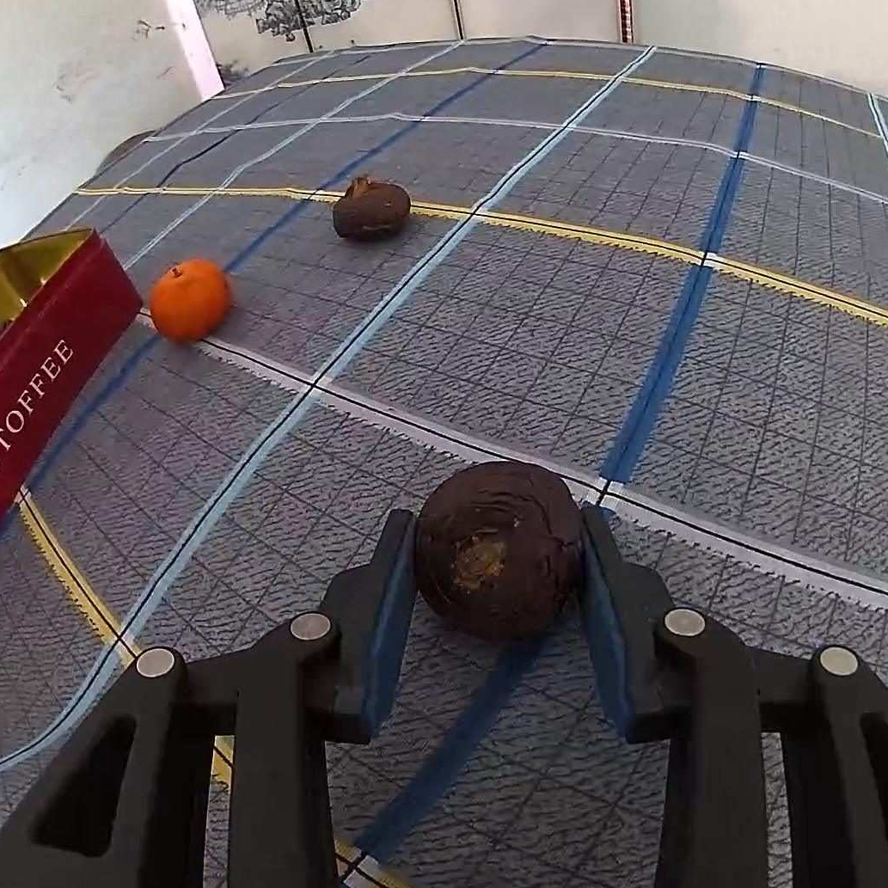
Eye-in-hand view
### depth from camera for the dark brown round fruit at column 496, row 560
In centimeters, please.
Roughly 9.9 centimeters

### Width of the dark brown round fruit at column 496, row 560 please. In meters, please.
Roughly 0.034 meters

